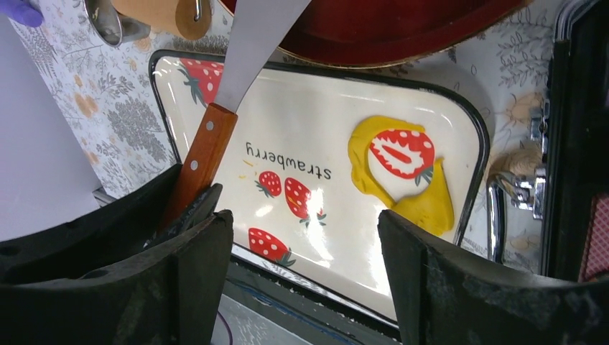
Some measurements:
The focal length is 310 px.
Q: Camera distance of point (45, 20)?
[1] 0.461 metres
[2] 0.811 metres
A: 1
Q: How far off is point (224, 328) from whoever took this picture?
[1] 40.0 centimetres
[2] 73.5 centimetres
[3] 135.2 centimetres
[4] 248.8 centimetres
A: 2
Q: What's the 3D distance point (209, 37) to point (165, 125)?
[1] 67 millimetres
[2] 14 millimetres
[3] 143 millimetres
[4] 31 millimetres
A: 3
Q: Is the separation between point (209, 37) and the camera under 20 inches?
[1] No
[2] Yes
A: 2
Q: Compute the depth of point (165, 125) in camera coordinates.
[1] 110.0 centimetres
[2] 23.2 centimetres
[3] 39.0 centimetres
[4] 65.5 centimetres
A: 3
